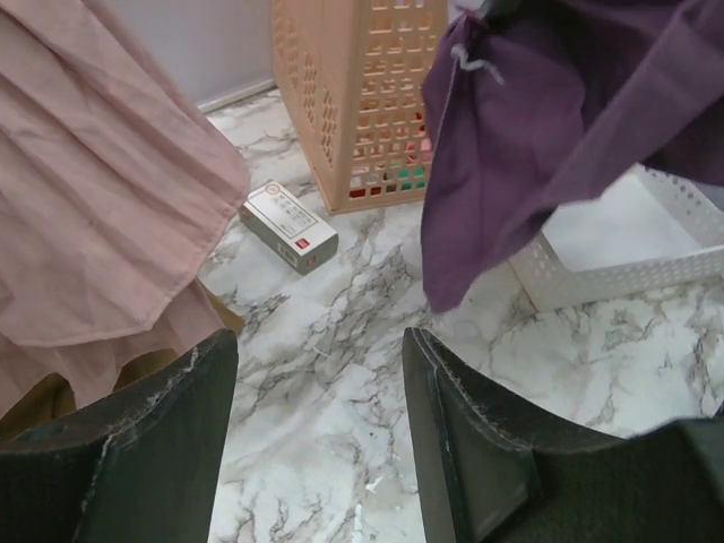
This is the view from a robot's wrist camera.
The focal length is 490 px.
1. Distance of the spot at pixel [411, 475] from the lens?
42.6 centimetres
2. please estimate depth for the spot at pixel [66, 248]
20.6 centimetres
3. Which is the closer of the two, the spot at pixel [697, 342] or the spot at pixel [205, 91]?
the spot at pixel [697, 342]
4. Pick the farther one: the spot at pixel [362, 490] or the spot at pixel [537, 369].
the spot at pixel [537, 369]
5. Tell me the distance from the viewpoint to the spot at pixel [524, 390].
48.9 centimetres
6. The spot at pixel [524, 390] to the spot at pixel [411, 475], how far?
14.7 centimetres
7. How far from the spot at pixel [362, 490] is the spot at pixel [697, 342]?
41.2 centimetres
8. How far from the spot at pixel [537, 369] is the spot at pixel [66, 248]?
44.3 centimetres
